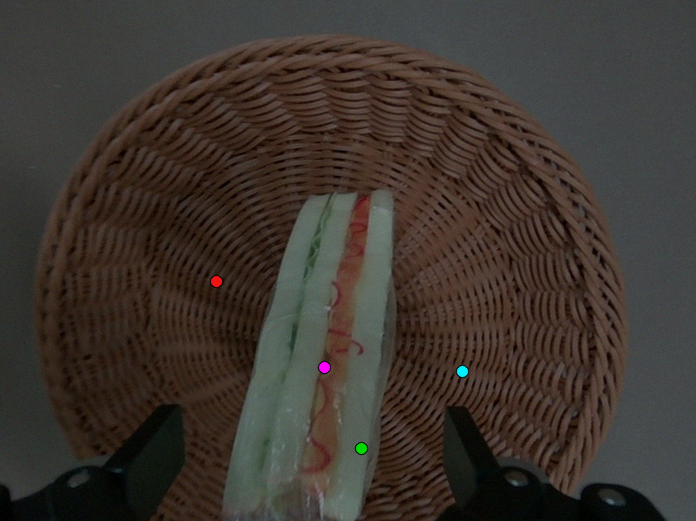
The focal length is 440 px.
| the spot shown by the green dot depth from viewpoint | 6.1 inches. |
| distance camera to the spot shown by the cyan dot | 10.0 inches. |
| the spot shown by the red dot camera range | 10.2 inches. |
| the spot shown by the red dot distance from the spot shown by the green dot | 5.6 inches. |
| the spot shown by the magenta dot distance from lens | 6.6 inches. |
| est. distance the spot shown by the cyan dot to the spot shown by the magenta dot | 4.6 inches. |
